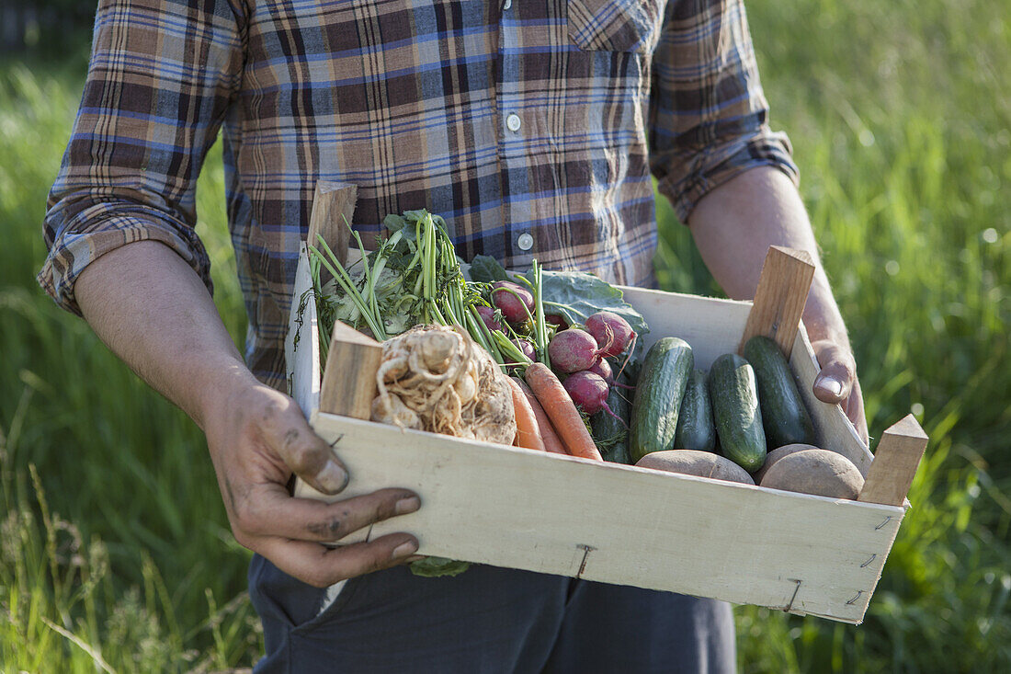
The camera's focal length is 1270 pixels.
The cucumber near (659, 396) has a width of 4.0 centimetres.
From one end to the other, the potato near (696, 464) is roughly 9.1 centimetres.
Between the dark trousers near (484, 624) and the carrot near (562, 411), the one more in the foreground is the carrot.
